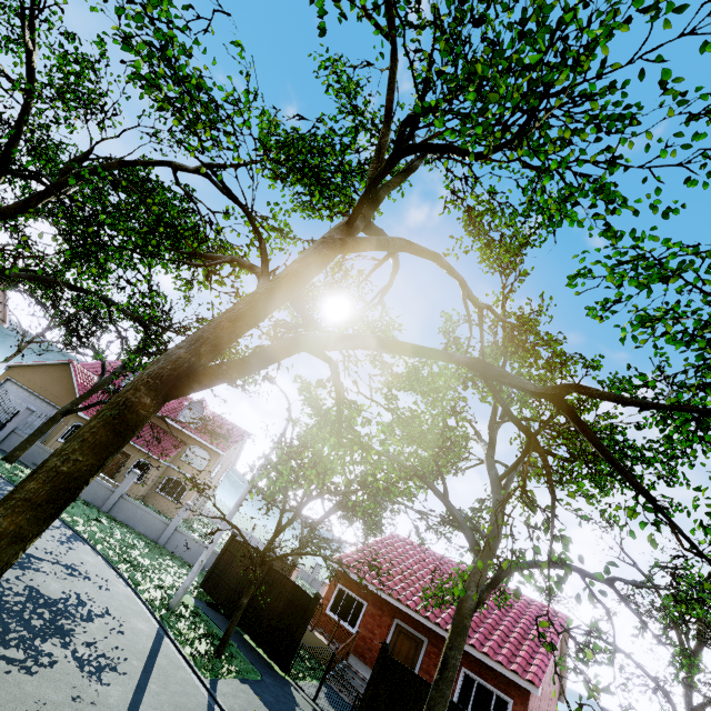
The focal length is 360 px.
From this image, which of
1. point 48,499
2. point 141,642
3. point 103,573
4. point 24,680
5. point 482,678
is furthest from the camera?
point 482,678

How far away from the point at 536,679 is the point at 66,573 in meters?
16.6

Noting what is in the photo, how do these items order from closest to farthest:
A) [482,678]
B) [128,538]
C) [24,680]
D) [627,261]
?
[627,261] → [24,680] → [482,678] → [128,538]

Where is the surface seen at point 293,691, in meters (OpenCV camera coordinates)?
(-2.05, 11.20, 11.84)

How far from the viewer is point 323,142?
27.0 ft

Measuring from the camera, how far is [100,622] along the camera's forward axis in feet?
31.0

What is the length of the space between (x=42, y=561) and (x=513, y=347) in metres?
15.8

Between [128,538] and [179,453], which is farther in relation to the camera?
[179,453]

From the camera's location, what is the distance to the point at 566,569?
4723mm

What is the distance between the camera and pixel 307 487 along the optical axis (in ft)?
24.6

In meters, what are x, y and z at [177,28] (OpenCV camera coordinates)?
(-2.55, -4.68, 5.09)

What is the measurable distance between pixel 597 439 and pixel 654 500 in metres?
1.18

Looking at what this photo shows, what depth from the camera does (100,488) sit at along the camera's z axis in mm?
20500

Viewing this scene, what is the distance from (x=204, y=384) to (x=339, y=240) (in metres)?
3.02

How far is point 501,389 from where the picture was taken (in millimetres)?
13031

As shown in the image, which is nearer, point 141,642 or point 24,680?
point 24,680

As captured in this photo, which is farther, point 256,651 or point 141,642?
point 256,651

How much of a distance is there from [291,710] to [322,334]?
1233 cm

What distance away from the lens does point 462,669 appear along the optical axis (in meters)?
14.7

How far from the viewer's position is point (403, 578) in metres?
18.8

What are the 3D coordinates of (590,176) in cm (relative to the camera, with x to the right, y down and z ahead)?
(357, -273, 541)

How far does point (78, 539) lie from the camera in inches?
561

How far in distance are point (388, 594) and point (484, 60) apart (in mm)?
19885
